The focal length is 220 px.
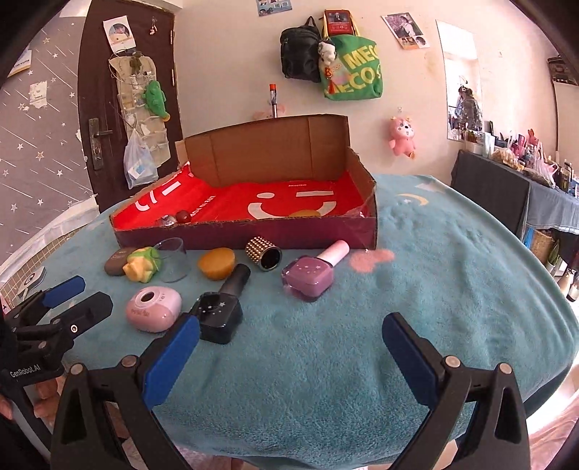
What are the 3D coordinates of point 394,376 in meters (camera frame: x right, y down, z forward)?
(0.062, 0.074, 0.106)

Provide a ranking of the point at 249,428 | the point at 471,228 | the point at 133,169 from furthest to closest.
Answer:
the point at 133,169 → the point at 471,228 → the point at 249,428

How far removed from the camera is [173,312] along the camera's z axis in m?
0.153

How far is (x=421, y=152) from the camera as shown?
107.8cm

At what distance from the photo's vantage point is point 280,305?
16.9 centimetres

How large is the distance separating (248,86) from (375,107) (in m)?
0.757

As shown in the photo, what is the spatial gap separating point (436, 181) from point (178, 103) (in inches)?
62.36

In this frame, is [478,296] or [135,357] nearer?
[135,357]

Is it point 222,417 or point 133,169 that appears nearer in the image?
point 222,417

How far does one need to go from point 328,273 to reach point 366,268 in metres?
0.047

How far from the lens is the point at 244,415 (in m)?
0.096

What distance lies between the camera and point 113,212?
0.827 feet

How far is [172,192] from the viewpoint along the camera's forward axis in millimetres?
389

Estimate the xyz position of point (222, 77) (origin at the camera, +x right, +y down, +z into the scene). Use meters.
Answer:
(-0.420, -1.087, 1.022)

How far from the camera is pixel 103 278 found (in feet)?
0.716

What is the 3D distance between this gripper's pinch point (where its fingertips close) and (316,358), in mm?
34

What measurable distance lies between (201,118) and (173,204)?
1.206 meters

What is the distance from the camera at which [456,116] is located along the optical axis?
88.2cm

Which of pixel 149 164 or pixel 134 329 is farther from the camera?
pixel 149 164

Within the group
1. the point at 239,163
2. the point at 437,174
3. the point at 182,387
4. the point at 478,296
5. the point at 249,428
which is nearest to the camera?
the point at 249,428

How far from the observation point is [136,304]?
14.5 cm

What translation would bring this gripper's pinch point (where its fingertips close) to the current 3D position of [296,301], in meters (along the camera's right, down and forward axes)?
(0.004, 0.003, 0.043)

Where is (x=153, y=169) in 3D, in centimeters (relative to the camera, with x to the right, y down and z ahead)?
(-71.2, -42.5, 94.3)

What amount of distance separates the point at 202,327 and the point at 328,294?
10.0 cm

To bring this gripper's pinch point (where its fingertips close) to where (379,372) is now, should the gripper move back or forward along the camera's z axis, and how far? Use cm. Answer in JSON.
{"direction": "back", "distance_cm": 1.9}

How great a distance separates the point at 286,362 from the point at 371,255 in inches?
5.39

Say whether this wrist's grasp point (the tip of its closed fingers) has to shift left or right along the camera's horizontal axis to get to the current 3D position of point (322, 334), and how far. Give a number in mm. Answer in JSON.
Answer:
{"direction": "right", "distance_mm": 21}
